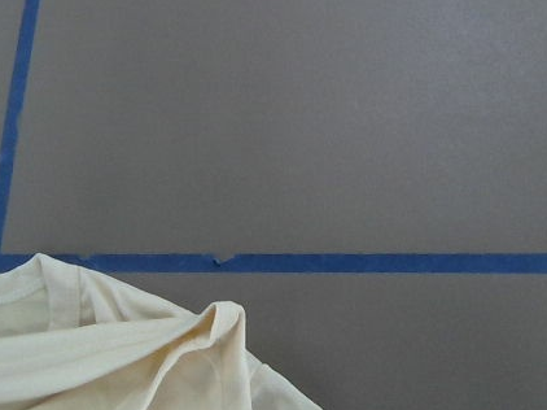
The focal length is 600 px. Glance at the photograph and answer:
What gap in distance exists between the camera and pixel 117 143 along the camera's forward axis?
13.77 inches

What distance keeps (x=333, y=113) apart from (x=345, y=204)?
0.053 meters

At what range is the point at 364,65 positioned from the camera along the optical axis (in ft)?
1.111

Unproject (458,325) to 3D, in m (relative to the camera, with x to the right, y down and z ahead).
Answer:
(0.091, 0.059, 0.295)

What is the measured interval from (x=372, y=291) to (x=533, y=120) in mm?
127

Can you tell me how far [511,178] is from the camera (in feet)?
1.013

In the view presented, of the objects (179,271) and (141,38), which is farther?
(141,38)

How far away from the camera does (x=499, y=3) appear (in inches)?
13.22

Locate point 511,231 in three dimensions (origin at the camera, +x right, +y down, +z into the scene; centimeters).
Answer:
(12.2, 1.4, 30.2)

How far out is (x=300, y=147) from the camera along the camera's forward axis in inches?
13.05

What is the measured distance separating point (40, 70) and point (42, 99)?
0.064 feet

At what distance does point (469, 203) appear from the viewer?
309mm

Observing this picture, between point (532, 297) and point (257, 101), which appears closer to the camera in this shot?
point (532, 297)

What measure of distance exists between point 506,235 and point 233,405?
16.0 centimetres

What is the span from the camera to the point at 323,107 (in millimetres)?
336

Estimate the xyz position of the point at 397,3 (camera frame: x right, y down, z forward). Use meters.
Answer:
(0.073, -0.119, 0.346)

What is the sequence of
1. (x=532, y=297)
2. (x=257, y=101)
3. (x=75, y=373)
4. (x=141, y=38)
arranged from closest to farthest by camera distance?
(x=532, y=297), (x=75, y=373), (x=257, y=101), (x=141, y=38)

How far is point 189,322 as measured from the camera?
30.7 cm

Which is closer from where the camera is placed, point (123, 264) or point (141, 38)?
point (123, 264)

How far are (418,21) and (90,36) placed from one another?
200 millimetres

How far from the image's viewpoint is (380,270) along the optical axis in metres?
0.308

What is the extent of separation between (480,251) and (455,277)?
1.9 centimetres

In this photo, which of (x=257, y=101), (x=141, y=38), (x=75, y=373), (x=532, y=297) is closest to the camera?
(x=532, y=297)
